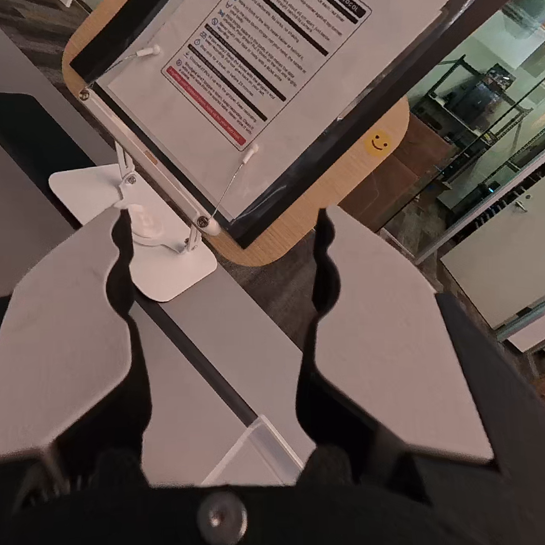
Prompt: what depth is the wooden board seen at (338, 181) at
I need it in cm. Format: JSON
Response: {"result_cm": 40.2}

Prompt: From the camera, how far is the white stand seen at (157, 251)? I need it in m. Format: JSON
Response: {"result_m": 0.542}

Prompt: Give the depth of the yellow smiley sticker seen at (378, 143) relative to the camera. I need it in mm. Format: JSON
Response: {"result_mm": 394}

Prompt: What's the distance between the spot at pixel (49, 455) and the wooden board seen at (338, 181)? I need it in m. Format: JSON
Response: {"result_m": 0.373}

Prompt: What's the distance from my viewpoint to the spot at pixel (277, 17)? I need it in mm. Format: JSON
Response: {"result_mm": 387}

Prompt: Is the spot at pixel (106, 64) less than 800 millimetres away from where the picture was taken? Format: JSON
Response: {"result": true}

